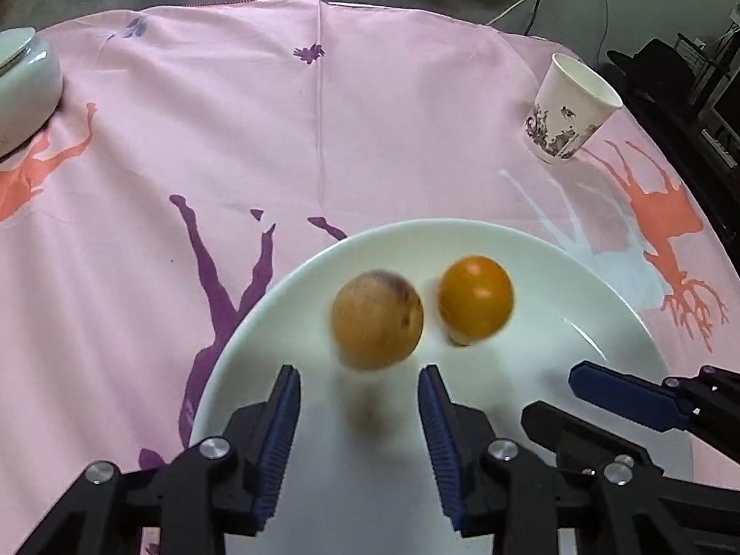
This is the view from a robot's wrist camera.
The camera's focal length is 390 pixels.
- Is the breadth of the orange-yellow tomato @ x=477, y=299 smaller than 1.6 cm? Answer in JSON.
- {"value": false}
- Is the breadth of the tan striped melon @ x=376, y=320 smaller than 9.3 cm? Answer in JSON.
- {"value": true}
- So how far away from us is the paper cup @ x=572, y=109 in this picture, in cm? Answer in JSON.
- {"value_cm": 25.8}
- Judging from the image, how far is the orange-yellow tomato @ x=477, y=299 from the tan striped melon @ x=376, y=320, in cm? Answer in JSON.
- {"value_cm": 4.7}
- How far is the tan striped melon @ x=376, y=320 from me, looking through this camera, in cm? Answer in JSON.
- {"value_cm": 14.8}
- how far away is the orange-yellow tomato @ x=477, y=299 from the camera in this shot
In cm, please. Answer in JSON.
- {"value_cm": 16.3}
